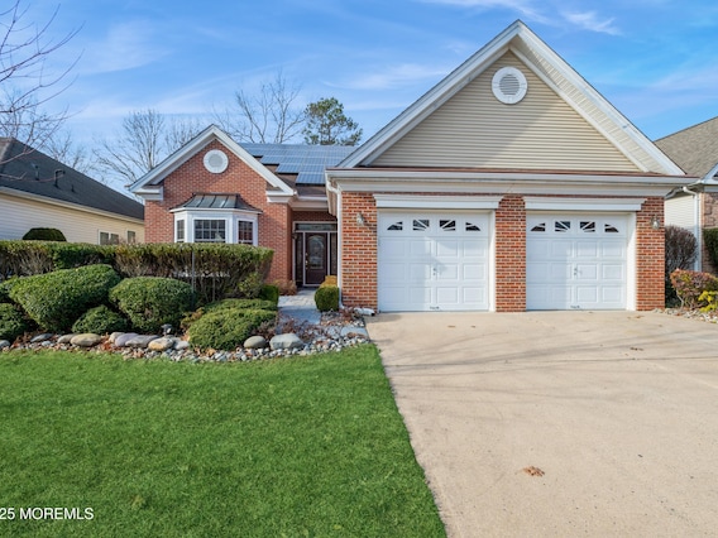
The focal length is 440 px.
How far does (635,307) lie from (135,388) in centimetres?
1029

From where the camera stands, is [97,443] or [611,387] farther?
[611,387]

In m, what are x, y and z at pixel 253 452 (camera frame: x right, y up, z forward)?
(-0.81, -1.41, 3.40)

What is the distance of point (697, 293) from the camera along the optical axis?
9858 mm

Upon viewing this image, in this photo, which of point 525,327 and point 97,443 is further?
point 525,327

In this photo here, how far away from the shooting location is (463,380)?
5.18 m

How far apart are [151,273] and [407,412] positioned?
21.7ft

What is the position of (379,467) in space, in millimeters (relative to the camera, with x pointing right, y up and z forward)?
(151, -1432, 3151)

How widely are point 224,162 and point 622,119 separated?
40.6ft

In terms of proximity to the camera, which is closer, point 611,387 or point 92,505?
point 92,505

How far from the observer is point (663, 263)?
33.2 ft

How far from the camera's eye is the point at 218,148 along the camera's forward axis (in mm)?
15787

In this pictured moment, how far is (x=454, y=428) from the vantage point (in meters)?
3.86

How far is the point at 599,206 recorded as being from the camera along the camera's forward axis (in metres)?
9.89

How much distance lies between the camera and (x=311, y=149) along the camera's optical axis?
21.1m

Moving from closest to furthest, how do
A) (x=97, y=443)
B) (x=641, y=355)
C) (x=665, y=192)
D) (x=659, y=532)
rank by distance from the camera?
(x=659, y=532), (x=97, y=443), (x=641, y=355), (x=665, y=192)

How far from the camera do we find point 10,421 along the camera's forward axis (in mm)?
4125

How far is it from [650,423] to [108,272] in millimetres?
8249

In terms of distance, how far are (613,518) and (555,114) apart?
403 inches

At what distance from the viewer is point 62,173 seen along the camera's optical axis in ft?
61.9

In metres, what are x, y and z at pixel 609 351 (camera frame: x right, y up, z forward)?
(3.75, -1.24, 6.43)

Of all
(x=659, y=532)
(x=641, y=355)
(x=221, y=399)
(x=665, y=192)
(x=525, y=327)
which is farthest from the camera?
(x=665, y=192)

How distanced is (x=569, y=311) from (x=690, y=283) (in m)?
2.88
